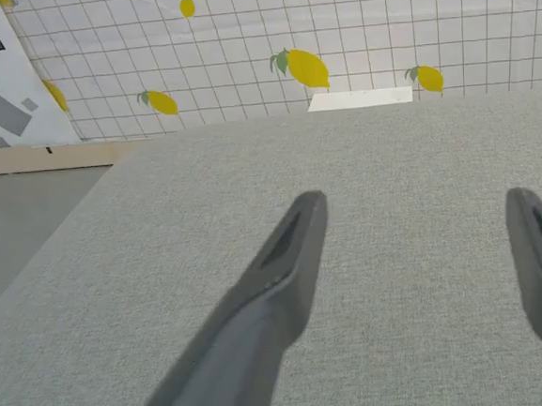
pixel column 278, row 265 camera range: 8.5 cm.
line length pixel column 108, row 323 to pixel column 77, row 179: 100.8 cm.
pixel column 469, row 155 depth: 33.8 cm.
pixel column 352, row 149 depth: 39.1 cm.
